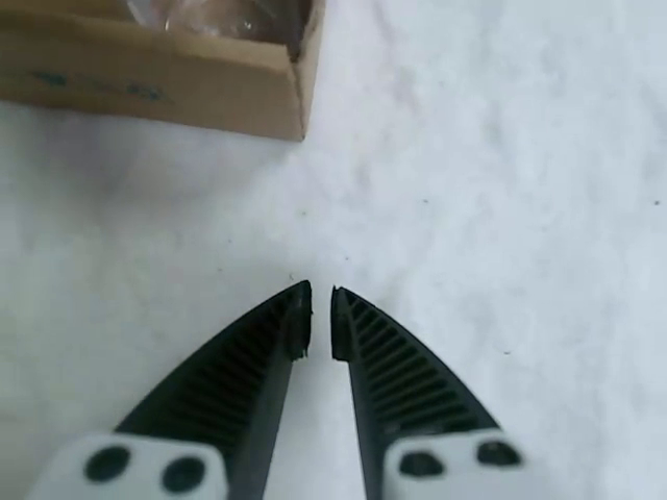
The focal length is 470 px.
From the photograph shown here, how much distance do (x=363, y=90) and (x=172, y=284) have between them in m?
0.085

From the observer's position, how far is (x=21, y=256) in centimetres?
14.3

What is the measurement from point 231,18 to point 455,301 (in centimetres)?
11.1

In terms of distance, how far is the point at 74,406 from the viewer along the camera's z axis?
13.8cm

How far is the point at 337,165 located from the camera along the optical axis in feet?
0.483

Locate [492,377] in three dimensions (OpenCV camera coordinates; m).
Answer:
(0.049, 0.040, 0.141)

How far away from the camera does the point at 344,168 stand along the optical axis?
147 millimetres

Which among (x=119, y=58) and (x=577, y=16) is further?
(x=577, y=16)

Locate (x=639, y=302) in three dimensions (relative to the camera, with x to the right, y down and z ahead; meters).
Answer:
(0.095, 0.018, 0.144)

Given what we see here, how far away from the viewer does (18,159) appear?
0.480 feet

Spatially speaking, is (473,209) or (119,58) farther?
(473,209)

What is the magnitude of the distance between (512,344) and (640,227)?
5.4 centimetres

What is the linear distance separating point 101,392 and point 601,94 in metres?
0.179

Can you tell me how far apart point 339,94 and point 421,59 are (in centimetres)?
2.9

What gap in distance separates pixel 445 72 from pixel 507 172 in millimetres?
37

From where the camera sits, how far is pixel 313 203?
14.6 centimetres

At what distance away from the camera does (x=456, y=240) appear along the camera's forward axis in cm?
14.5

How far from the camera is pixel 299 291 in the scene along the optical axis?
127 mm

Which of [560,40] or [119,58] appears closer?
[119,58]

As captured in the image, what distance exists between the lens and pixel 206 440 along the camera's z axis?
0.083m

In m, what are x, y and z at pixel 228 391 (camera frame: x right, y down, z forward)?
(-0.020, 0.029, 0.095)
